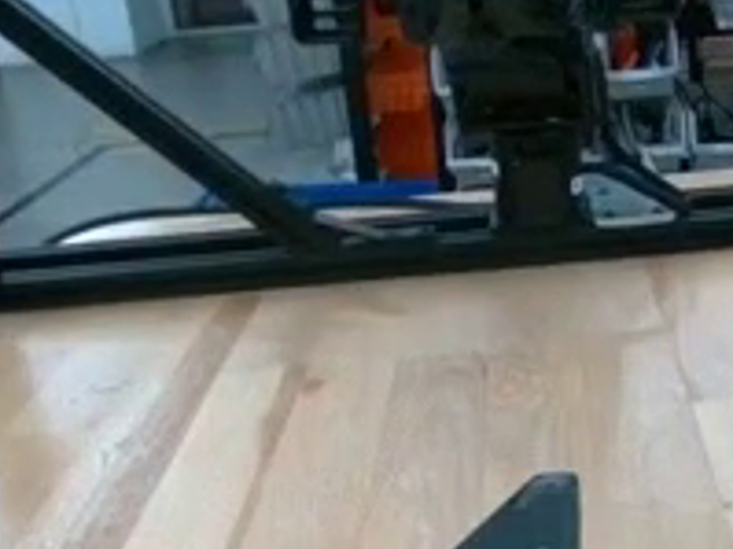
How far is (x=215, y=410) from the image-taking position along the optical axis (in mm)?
632

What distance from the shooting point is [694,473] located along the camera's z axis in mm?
501

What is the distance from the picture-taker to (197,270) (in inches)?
32.08

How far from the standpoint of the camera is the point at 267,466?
0.564 meters

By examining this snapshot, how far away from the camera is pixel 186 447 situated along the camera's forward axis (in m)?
0.594

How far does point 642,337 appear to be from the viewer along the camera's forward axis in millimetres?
644

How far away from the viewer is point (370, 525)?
1.637 feet

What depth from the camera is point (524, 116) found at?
709 mm

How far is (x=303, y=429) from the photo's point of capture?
598mm

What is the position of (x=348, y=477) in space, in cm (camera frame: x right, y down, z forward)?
(-0.6, 9.1, 54.4)

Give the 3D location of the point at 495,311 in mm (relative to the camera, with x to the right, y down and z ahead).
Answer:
(78, 22, 711)

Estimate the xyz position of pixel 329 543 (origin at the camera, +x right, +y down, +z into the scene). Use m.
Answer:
(-0.013, 0.109, 0.491)
